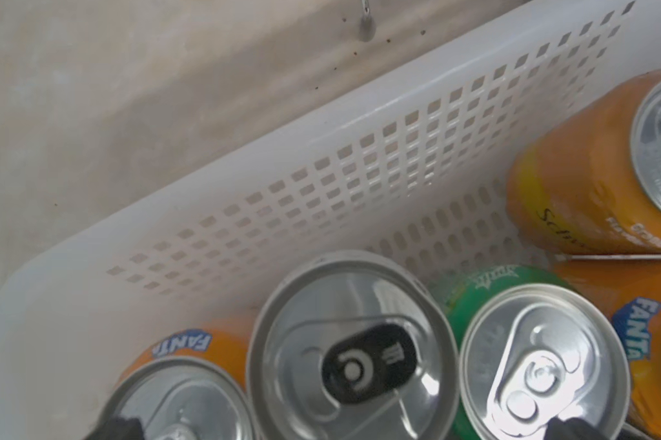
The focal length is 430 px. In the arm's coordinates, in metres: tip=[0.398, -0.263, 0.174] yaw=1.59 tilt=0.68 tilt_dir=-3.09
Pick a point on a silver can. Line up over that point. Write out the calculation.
Silver can: at (354, 370)
Spot straight below the gripper: (328, 405)
Gap right in the picture ≈ 0.007 m
Gap up in the picture ≈ 0.008 m
Picture right, in the arm's axes = (cos(yaw), sin(yaw)) = (cos(1.59), sin(1.59)) = (-0.019, 1.000)
Picture up, in the arm's axes = (-sin(yaw), cos(yaw)) = (-1.000, -0.019)
Move = gap right · picture right + gap up · picture up = 0.007 · (-0.019, 1.000) + 0.008 · (-1.000, -0.019) = (-0.008, 0.007) m
Goal = tip + move = (0.398, -0.263) + (-0.008, 0.007) = (0.390, -0.256) m
Length of the move = √((-0.008)² + 0.007²) = 0.011 m
Lined up already (within 0.02 m)? 0.011 < 0.02, so yes
